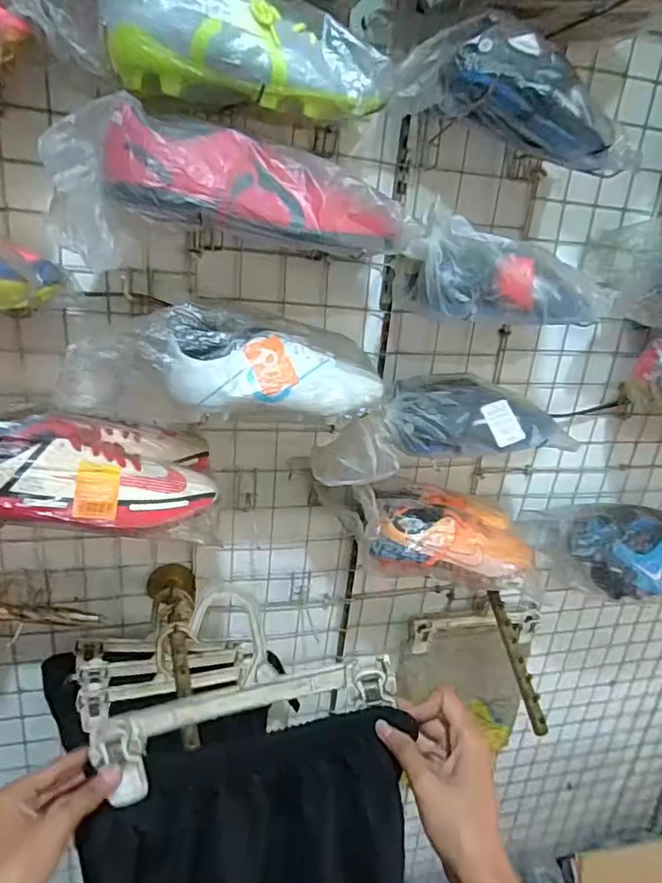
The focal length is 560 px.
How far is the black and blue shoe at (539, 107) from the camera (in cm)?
54.2
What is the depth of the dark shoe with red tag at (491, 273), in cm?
63.7
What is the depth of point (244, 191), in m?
0.47
